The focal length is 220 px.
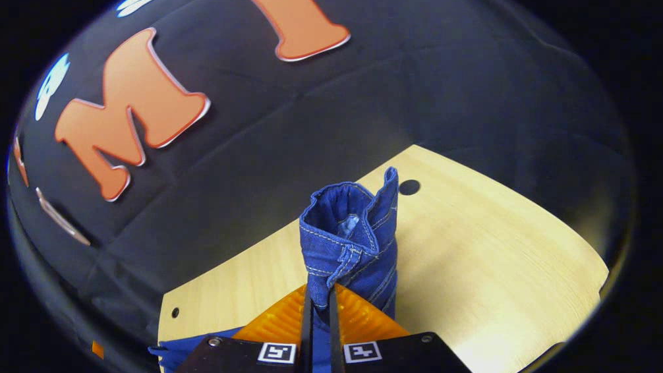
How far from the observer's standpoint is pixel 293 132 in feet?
1.38

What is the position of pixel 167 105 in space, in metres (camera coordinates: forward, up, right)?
(0.263, 0.173, -0.288)

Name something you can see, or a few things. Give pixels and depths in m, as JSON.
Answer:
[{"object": "wooden table", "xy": [486, 271], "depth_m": 0.236}]

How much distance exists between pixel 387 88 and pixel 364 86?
70 mm

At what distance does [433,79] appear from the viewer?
47.9 centimetres

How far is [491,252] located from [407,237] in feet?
0.55

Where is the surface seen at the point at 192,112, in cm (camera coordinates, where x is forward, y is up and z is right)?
(29.6, 15.7, -24.7)

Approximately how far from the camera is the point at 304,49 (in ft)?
1.06

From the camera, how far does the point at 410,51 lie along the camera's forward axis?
0.41 meters

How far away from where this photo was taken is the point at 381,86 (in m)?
0.44

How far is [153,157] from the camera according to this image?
298 mm

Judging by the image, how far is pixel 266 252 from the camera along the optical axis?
1.694 feet

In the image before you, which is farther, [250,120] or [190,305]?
[190,305]

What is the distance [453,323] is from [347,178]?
46.6 cm

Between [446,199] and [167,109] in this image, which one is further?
[446,199]

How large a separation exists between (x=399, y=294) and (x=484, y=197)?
279mm

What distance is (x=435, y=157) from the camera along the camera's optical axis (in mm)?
537

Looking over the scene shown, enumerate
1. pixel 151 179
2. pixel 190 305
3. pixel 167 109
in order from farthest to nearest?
1. pixel 190 305
2. pixel 151 179
3. pixel 167 109
